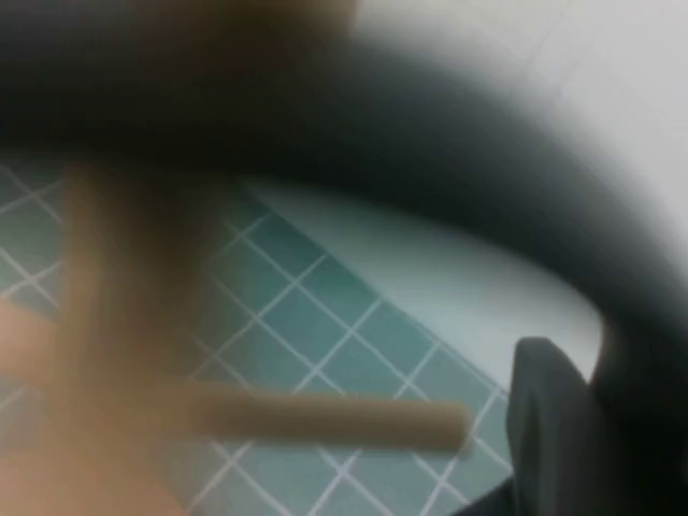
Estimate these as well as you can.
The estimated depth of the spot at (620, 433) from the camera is 3.3 in.
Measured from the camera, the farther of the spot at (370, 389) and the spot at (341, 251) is the spot at (341, 251).
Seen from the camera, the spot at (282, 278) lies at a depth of 21.0 in.
